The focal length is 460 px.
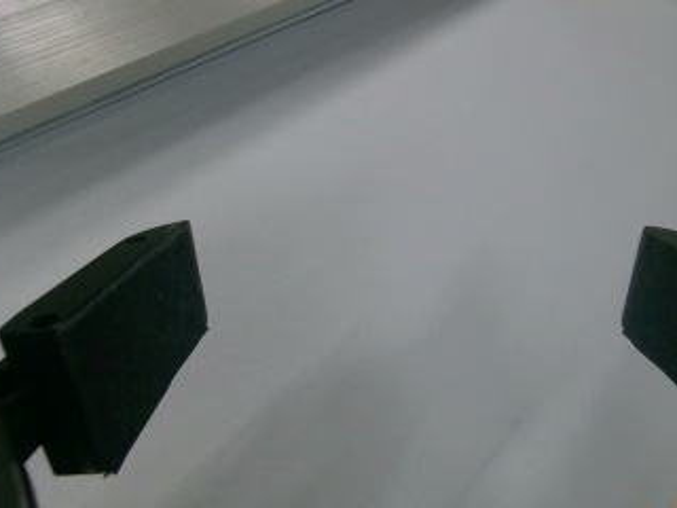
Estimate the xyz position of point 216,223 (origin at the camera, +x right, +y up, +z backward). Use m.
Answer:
(-0.044, 0.011, -0.175)

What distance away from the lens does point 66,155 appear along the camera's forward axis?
0.194m

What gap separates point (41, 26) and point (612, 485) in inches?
11.31

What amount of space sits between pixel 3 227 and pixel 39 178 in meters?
0.024

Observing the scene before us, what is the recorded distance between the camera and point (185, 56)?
0.217 m

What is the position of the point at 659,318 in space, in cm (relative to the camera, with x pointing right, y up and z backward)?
(6.0, -1.2, -8.1)

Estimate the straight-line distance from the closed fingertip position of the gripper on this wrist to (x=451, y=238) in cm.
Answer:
6.5

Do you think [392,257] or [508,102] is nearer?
[392,257]

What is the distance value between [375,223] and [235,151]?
0.068 metres

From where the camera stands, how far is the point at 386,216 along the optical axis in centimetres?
17.7

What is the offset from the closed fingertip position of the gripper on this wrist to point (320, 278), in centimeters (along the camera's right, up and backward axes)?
(-2.7, -0.6, -5.1)

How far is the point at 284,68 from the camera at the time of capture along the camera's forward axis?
0.747 ft

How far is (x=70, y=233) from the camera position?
173mm

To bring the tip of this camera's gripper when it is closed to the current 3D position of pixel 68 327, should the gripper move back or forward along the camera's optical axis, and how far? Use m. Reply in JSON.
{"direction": "back", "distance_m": 0.046}

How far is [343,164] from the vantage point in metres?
0.192

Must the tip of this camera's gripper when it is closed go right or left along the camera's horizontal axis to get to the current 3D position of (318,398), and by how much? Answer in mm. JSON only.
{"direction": "left", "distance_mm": 27}

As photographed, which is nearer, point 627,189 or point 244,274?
point 244,274

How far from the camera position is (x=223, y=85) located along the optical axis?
22.0 centimetres

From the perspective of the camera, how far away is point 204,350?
14.7cm

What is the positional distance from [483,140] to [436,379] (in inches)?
4.47

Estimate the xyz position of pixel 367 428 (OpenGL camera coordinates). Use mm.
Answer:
(8, -50, -132)

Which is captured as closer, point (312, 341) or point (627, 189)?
point (312, 341)

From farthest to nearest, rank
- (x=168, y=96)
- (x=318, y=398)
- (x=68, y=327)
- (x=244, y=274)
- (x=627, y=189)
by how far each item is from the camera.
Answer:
(x=168, y=96)
(x=627, y=189)
(x=244, y=274)
(x=318, y=398)
(x=68, y=327)

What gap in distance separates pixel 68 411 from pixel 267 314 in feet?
0.292

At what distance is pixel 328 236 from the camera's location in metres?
0.172

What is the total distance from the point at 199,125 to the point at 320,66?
0.221 feet

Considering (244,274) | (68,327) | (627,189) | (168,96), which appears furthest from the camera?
(168,96)
